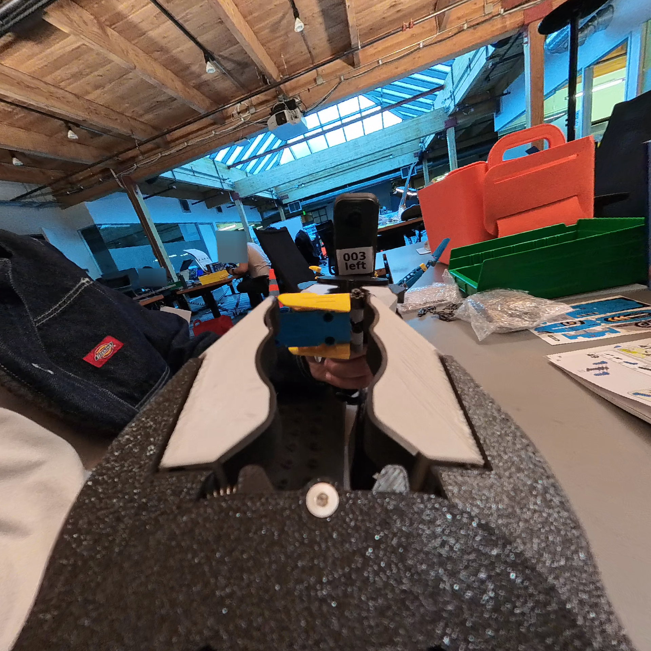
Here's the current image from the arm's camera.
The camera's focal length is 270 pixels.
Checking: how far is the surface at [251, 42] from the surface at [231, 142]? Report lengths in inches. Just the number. 62.7
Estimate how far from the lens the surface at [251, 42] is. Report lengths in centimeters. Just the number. 315.7
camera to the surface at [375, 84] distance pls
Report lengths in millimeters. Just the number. 4132
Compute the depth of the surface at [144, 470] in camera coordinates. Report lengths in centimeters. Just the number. 6.0
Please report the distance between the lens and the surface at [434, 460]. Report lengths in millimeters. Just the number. 62
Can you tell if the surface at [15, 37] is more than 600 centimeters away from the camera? Nope
